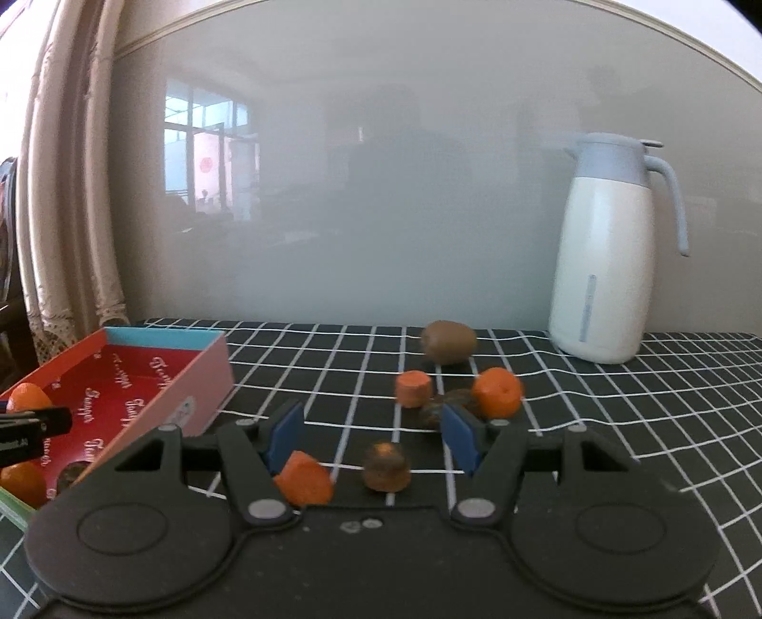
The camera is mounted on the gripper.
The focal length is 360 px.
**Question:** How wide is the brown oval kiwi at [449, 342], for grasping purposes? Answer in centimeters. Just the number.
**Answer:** 5.9

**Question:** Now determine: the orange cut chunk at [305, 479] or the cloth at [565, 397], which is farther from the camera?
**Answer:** cloth

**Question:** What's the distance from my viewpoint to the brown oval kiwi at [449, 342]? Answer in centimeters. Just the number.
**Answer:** 35.2

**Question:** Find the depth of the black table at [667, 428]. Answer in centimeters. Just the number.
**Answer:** 23.2

